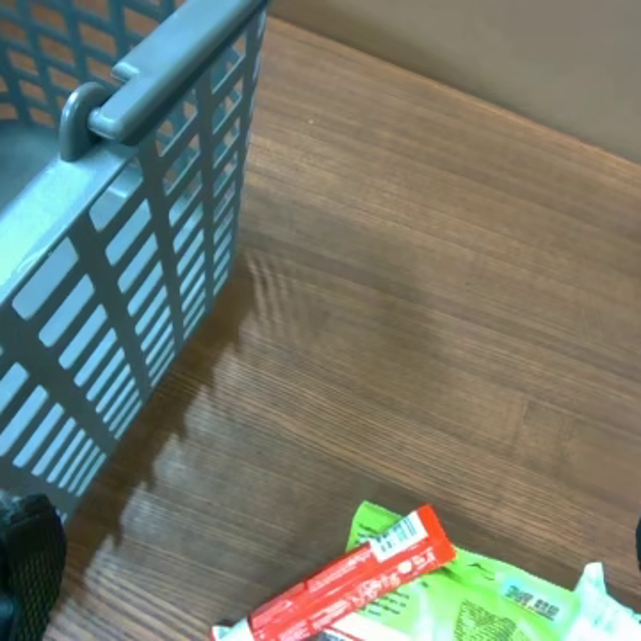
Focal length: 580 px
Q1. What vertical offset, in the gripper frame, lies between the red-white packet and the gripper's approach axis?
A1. Nudge it 19.7 cm down.

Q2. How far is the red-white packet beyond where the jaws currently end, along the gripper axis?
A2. Roughly 17.3 cm.

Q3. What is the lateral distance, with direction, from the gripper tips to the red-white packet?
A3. Should be 3.3 cm to the right.

